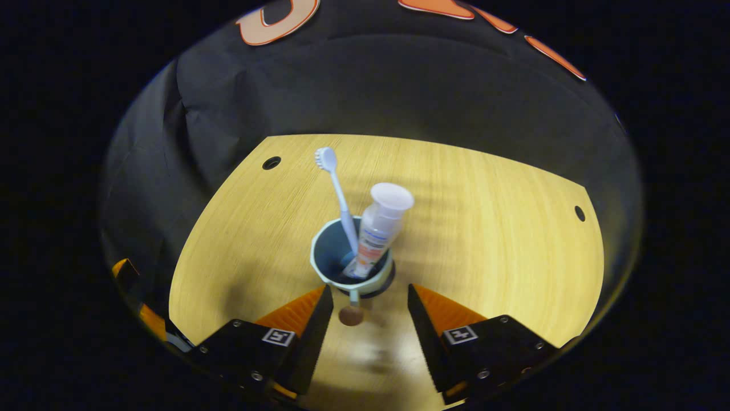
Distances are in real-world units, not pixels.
How far is the point at <276, 206> away from the point at <419, 301>? Answer in a sentence.
In the real scene, the point at <276, 206> and the point at <419, 301> are separated by 34.1cm, point to point.
What is the depth value of the point at <419, 301>? Answer in a sentence.
Seen from the camera, the point at <419, 301> lies at a depth of 11.7cm.
Estimate the distance from the camera to the point at <276, 206>. Answer in a sentence.
From the viewpoint of this photo, the point at <276, 206> is 36.0cm away.
Who is nearer to the camera, the point at <472, 212> or the point at <433, 334>? Answer in a sentence.
For the point at <472, 212> versus the point at <433, 334>, closer to the camera is the point at <433, 334>.
